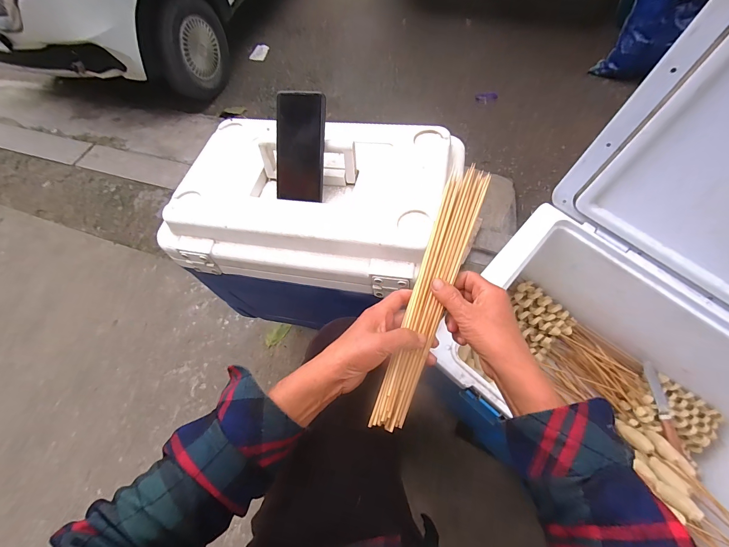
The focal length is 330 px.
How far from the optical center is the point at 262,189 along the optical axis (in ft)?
1.758

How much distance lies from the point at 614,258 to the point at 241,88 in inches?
70.11

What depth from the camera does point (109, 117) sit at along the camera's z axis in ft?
4.825

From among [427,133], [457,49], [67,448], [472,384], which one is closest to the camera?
[472,384]

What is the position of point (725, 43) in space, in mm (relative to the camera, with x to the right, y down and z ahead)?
(413, -263, 372)

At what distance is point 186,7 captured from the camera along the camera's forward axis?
1354mm

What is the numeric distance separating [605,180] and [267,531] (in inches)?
27.58

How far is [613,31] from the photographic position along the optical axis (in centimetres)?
142.3

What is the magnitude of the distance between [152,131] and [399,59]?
1201mm

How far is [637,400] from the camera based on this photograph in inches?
25.18

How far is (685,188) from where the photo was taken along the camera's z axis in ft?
1.549

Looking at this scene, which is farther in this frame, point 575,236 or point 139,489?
point 575,236

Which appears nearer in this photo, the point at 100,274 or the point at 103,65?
the point at 100,274

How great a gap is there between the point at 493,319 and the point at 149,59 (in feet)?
5.540

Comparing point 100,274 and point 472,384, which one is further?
point 100,274

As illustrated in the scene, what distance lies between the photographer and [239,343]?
967 millimetres

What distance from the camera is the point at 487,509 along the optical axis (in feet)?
2.300

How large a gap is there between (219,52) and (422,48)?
1.009 meters

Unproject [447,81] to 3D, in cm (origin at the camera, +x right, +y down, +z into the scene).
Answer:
(39.6, -91.7, 155.7)

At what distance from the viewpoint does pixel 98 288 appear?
1085 millimetres

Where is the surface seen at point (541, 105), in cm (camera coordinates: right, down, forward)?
(77.0, -73.1, 141.1)

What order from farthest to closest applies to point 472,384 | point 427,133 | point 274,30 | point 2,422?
point 274,30 > point 2,422 > point 427,133 > point 472,384

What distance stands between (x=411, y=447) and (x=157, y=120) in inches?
64.60
